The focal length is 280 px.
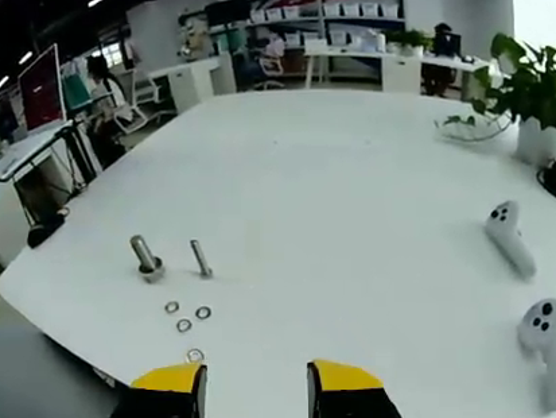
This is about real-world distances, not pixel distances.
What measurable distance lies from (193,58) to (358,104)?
436.0cm

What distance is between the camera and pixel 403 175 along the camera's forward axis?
1.674ft

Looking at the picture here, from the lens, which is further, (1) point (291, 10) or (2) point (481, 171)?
(1) point (291, 10)

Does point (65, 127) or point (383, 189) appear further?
point (65, 127)

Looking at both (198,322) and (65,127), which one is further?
(65,127)

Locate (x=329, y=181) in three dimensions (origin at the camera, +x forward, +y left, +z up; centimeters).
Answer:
(51.3, -9.4, 5.1)

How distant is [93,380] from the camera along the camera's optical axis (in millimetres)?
237

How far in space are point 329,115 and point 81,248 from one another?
2.437 feet

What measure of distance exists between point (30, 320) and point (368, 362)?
487 mm

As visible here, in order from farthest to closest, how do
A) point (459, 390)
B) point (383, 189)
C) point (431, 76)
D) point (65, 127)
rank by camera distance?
point (431, 76), point (65, 127), point (383, 189), point (459, 390)

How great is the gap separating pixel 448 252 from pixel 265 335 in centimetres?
27.0

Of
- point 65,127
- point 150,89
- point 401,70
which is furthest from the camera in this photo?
point 150,89

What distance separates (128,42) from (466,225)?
23.474 ft

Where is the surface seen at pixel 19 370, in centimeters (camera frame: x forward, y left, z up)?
(21.4, 34.3, -20.9)

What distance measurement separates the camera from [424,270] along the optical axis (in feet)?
1.064

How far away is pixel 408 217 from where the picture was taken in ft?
1.343

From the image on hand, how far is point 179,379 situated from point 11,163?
830 mm

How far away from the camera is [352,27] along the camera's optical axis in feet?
14.597

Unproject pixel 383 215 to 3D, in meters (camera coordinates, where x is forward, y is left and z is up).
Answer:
(0.421, -0.163, -0.007)

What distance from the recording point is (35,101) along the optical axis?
63.4 centimetres

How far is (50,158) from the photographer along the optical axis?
5.517 ft

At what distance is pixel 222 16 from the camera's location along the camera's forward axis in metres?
3.475

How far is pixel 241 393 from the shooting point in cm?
22.5
